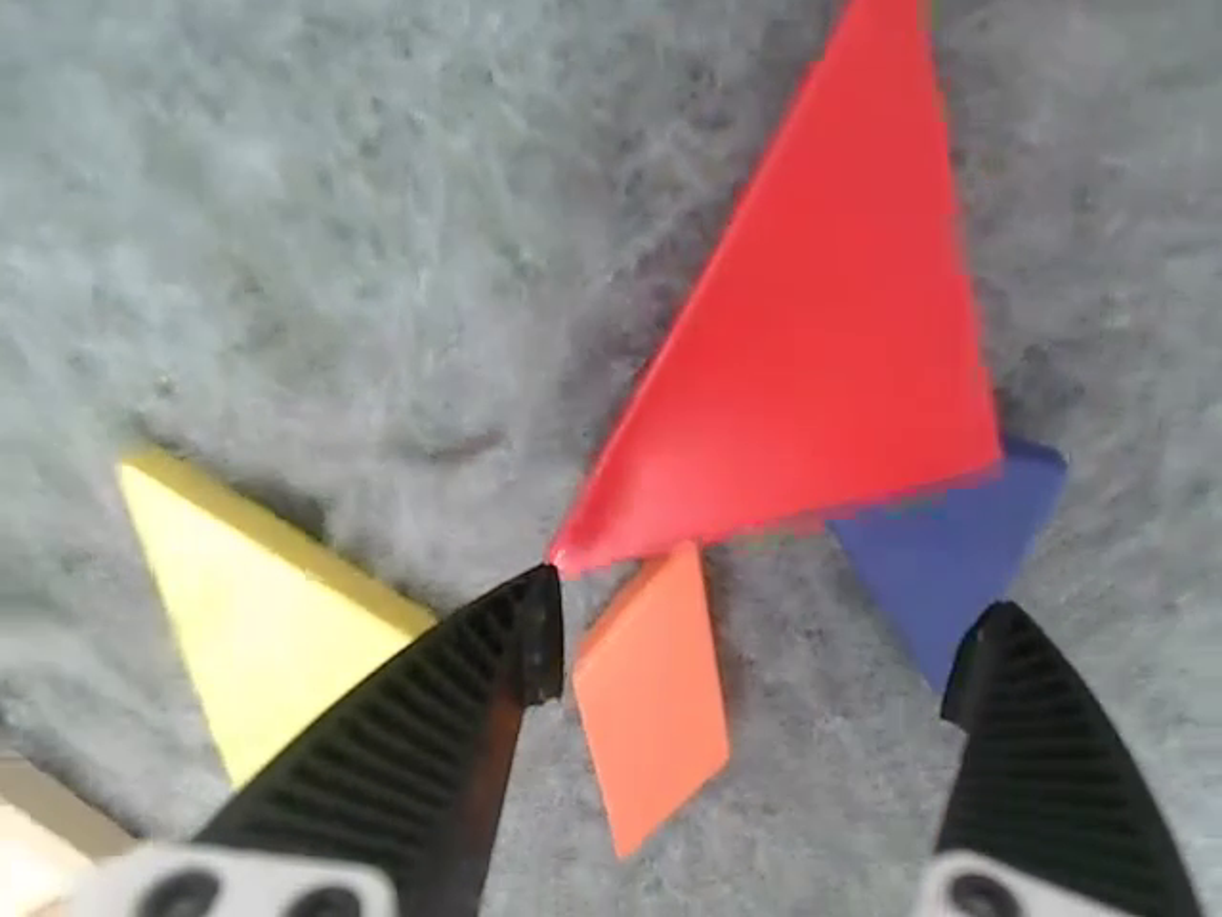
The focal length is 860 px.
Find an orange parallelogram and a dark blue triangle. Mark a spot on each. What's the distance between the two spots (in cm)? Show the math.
Orange parallelogram: at (653, 698), depth ≈ 15.3 cm
Dark blue triangle: at (955, 545), depth ≈ 13.7 cm
Difference in the image plane ≈ 5.5 cm
Depth difference = 15.3 - 13.7 = 1.6 cm
Straight-line distance = sqrt(difference in the image plane^2 + depth difference^2) = sqrt(5.5^2 + 1.6^2) = 5.7 cm
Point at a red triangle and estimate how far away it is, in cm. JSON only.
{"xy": [821, 365], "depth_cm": 12.3}
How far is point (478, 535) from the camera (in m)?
0.146
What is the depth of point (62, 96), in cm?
11.7
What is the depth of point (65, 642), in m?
0.160
